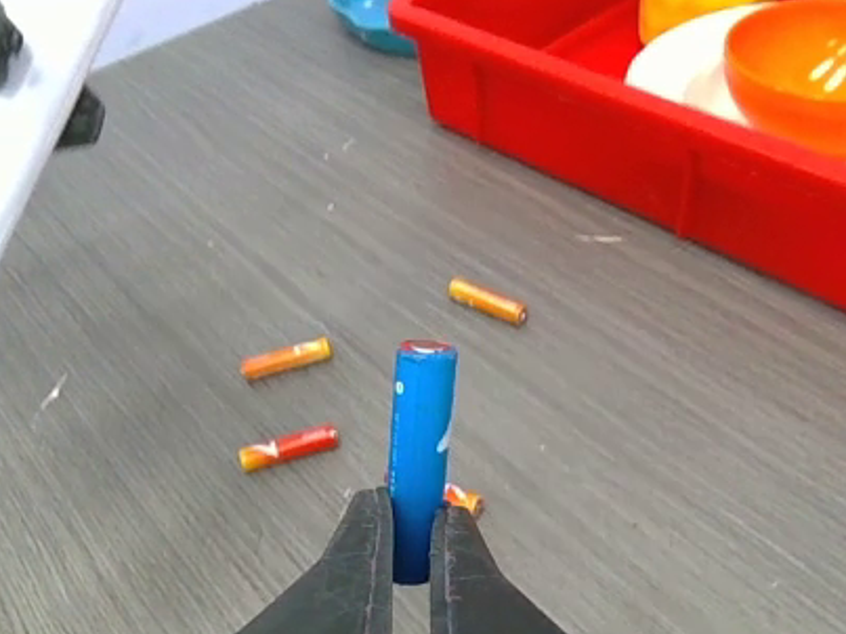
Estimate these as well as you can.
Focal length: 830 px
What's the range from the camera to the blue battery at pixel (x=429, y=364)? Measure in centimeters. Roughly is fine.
13 centimeters
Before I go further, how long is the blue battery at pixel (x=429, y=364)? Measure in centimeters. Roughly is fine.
4 centimeters
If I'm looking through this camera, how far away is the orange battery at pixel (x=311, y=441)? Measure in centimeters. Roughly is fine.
36 centimeters
